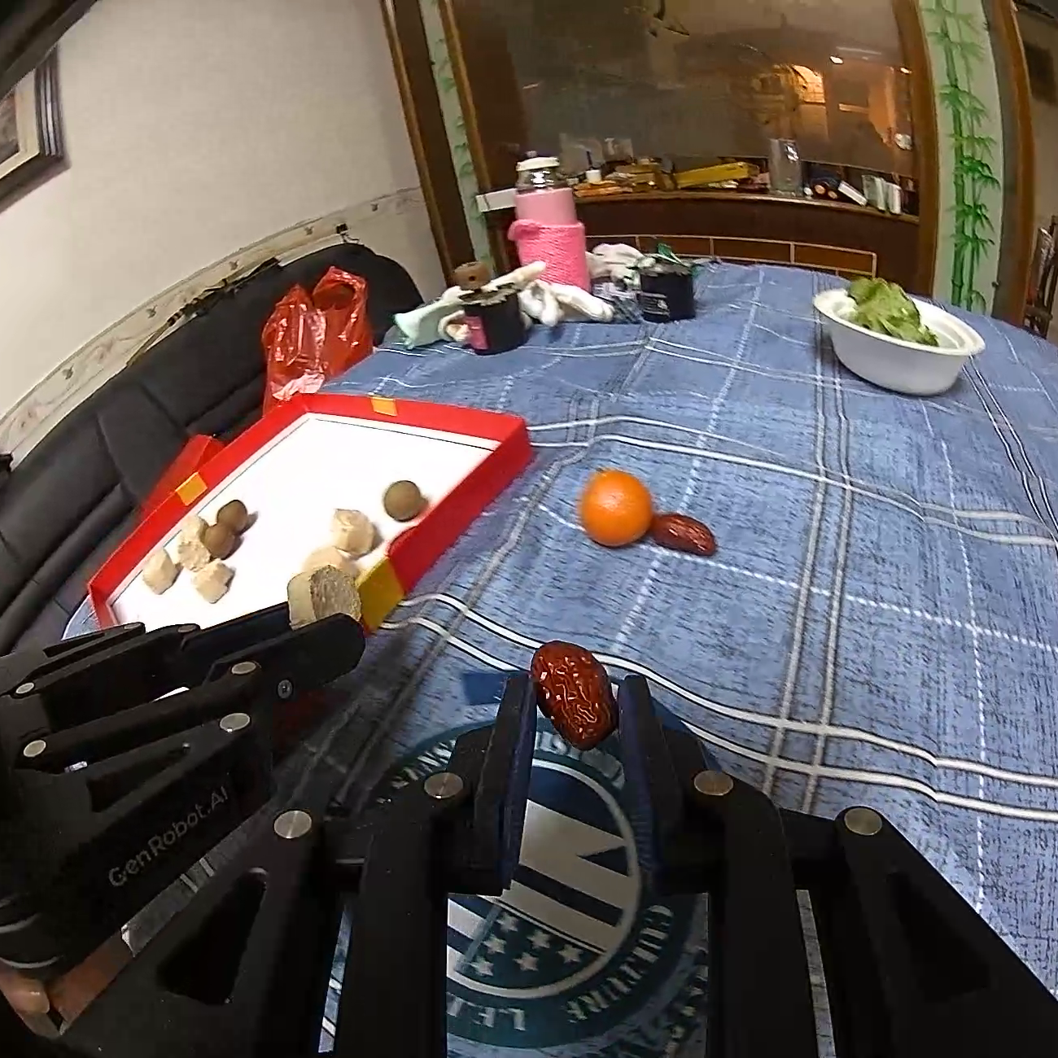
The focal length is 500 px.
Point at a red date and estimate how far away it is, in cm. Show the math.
Position in the image: (574, 705)
Opposite edges: (560, 641), (589, 748)
Size in the image = sqrt((589 - 560)**2 + (748 - 641)**2) = 111 px
Physical size ~ 2.9 cm
Distance from the camera = focal length * physical size / size in the image = 500 * 2.9 / 111 = 13.1 cm
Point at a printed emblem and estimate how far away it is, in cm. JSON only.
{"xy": [552, 920], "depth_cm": 12.6}
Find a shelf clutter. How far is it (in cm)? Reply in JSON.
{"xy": [723, 176], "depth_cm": 93.6}
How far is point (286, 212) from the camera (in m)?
1.107
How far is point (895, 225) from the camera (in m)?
0.752
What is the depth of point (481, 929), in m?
0.125
